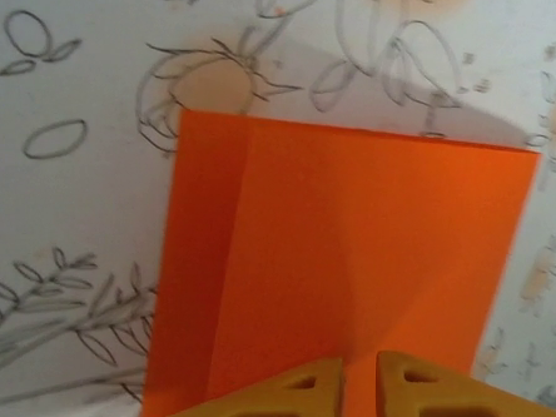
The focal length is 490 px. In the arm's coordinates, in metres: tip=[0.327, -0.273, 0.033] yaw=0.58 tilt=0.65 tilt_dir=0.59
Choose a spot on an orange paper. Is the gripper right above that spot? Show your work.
Orange paper: at (351, 244)
Going straight down, the gripper lands at: (333, 351)
Gap right in the picture ~ 0.006 m
Gap up in the picture ~ 0.022 m
Picture right, in the arm's axes = (cos(yaw), sin(yaw)) = (cos(0.58), sin(0.58)) = (0.836, 0.548)
Picture up, in the arm's axes = (-sin(yaw), cos(yaw)) = (-0.548, 0.836)
Move = gap right * picture right + gap up * picture up = 0.006 * (0.836, 0.548) + 0.022 * (-0.548, 0.836) = (-0.007, 0.022) m
Target = tip + move = (0.327, -0.273) + (-0.007, 0.022) = (0.320, -0.251) m
Length of the move = sqrt((-0.007)**2 + 0.022**2) = 0.023 m
Lined up (within 0.02 m)? 0.023 >= 0.02, so no
